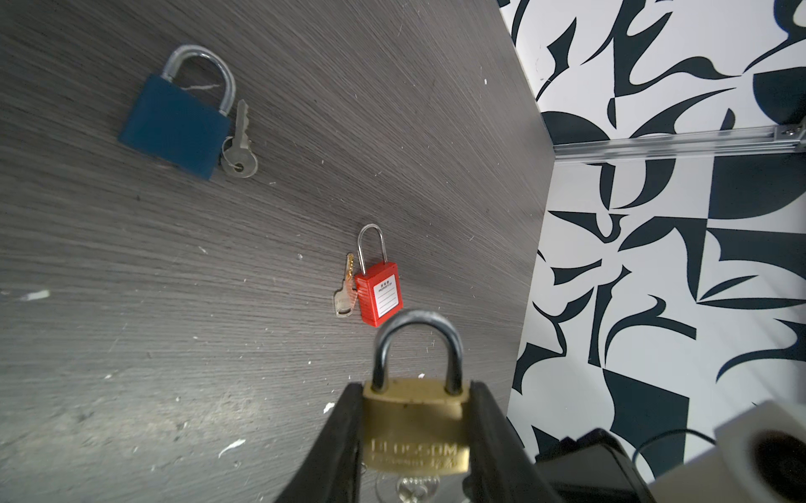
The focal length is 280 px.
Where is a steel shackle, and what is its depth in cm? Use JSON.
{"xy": [186, 51], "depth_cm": 14.9}
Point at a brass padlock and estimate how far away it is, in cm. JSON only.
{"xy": [415, 430], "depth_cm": 8.6}
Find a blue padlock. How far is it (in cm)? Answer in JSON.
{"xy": [177, 130], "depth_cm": 14.3}
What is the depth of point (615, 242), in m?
0.656
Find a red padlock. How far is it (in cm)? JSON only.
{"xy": [376, 281], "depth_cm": 25.2}
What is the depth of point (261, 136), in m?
0.186
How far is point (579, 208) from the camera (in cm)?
72.2
